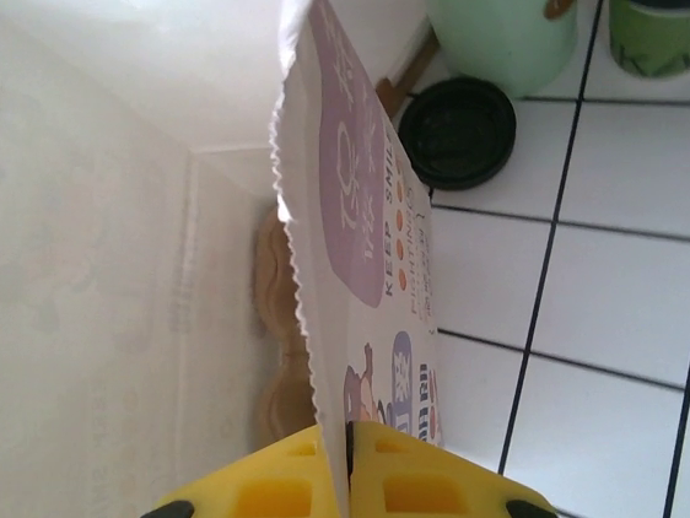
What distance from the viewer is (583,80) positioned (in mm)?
386

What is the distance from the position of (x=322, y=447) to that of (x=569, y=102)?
388mm

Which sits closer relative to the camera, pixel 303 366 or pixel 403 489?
pixel 403 489

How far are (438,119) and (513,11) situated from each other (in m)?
0.106

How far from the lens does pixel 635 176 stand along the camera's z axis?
35.5 cm

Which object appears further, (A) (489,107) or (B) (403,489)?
(A) (489,107)

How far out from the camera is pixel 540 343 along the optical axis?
353 mm

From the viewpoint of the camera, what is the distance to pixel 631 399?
0.323 metres

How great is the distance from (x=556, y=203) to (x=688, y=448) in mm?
184

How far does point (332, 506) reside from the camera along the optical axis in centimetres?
6.1

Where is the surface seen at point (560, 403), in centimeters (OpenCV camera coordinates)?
(15.1, 10.1, 33.9)

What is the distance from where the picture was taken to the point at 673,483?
1.000 feet

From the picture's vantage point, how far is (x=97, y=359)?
0.264 meters

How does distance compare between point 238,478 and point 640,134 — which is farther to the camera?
point 640,134

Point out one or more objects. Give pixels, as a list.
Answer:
- bag (355, 204)

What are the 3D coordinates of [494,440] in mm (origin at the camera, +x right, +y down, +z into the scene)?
(108, 131, 349)

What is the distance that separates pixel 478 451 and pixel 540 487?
1.83 inches

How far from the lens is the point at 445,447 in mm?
361
